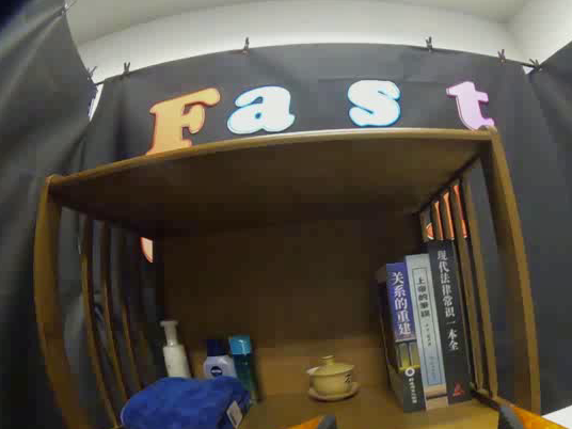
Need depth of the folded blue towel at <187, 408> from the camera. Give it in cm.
It's about 43 cm away.
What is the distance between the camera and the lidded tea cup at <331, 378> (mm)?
Around 528 mm.
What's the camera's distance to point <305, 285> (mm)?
690 mm from the camera.
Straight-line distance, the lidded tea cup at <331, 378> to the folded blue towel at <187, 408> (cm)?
Close to 25 cm.
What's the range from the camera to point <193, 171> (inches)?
It's roughly 17 in from the lens.
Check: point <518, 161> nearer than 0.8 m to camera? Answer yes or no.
No.
